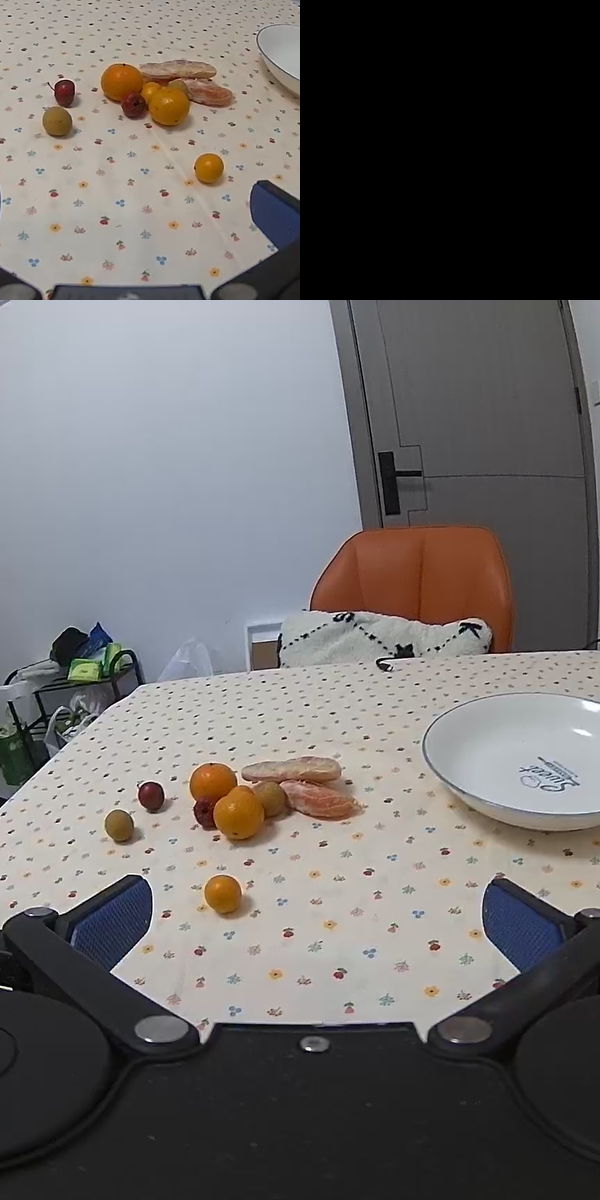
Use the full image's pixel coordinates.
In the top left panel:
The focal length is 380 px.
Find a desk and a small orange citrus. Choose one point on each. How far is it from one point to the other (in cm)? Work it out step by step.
Desk: at (81, 202), depth ~ 29.1 cm
Small orange citrus: at (207, 166), depth ~ 31.3 cm
Difference in the image plane ~ 10.7 cm
Depth difference = 31.3 - 29.1 = 2.2 cm
Total distance = sqrt(difference in the image plane**2 + depth difference**2) = sqrt(10.7**2 + 2.2**2) = 10.9 cm
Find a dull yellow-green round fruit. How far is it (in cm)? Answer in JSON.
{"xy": [57, 120], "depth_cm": 34.4}
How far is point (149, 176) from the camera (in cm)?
32.2
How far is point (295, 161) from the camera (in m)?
0.353
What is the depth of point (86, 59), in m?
0.480
